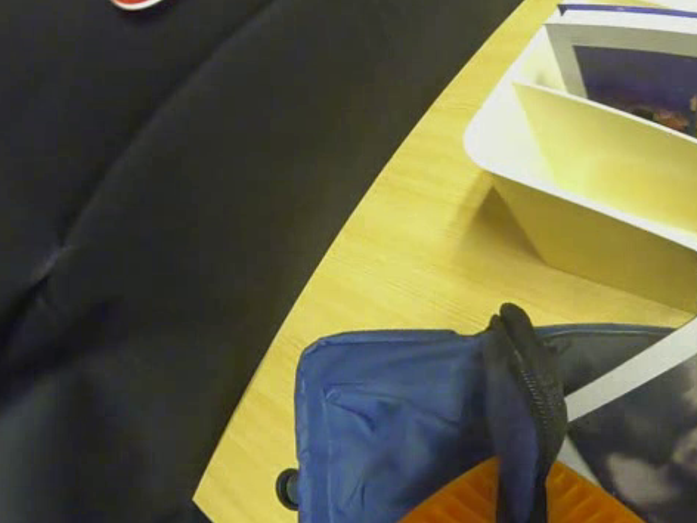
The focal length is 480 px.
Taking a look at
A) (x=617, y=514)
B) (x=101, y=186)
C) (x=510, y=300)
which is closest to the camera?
(x=617, y=514)

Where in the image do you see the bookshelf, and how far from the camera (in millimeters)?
(625, 189), 343 millimeters

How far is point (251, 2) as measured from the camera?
1.092 ft

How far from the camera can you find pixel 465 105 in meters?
0.557

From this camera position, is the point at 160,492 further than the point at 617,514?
Yes

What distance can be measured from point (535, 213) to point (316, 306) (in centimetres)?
30.2

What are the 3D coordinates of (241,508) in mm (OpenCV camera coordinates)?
(-162, 342, 518)

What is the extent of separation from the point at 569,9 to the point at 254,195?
32.2cm

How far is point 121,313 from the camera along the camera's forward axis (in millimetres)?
382

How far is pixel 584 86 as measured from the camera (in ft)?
0.938

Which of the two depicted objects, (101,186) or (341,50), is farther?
(341,50)

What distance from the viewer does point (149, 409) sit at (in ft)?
1.467

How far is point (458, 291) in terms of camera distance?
0.460 meters

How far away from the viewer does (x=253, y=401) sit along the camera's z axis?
0.552 metres

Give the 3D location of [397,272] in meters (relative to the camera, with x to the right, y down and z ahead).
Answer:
(0.053, 0.013, 0.507)

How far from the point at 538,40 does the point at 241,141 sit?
26.2 centimetres

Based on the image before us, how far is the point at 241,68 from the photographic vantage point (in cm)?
36.1

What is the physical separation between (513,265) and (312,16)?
33.3 cm
